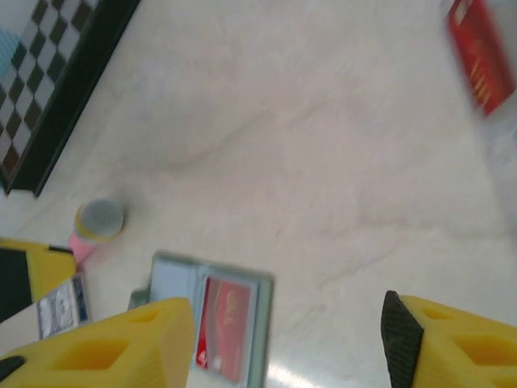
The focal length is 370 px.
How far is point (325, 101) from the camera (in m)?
0.332
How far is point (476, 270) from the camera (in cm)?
25.3
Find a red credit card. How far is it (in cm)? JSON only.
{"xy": [225, 312], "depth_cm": 34.4}
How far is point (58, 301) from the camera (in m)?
0.469
